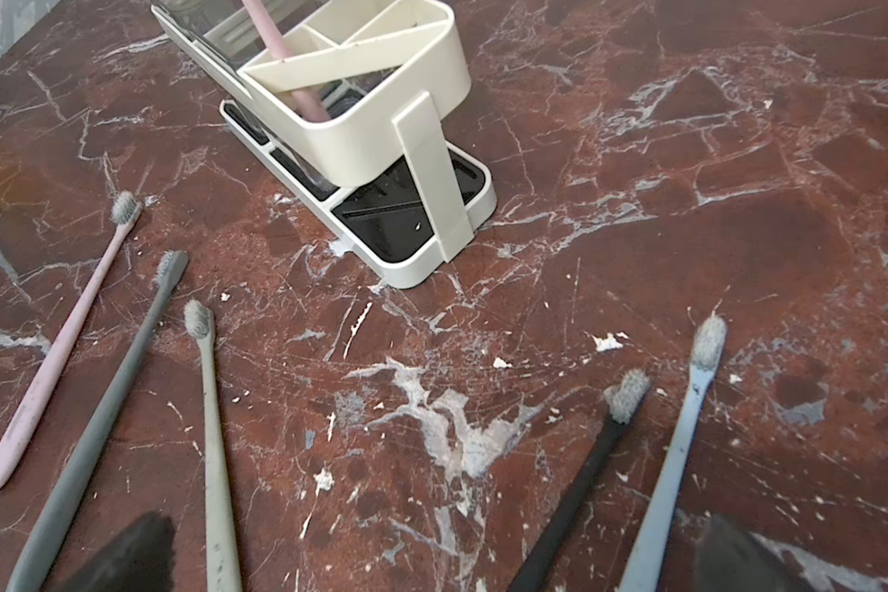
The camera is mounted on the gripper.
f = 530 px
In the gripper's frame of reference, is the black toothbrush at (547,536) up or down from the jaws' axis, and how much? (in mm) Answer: Down 100 millimeters
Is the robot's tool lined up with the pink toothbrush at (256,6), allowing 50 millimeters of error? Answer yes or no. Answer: No
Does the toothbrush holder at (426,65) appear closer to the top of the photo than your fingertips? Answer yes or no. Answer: Yes
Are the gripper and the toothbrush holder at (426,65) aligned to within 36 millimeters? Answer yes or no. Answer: No
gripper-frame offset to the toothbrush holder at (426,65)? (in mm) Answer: Left 3 millimeters, up 49 millimeters and forward 161 millimeters
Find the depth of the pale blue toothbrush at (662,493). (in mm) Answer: 200 millimeters
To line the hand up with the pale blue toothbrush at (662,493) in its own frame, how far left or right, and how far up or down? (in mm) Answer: Right 88 millimeters and down 83 millimeters
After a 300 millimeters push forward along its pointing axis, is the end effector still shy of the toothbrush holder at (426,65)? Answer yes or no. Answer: No
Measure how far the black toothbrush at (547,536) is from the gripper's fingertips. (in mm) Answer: 132 millimeters
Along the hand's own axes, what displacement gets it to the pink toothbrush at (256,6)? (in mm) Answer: Left 74 millimeters, up 69 millimeters and forward 175 millimeters
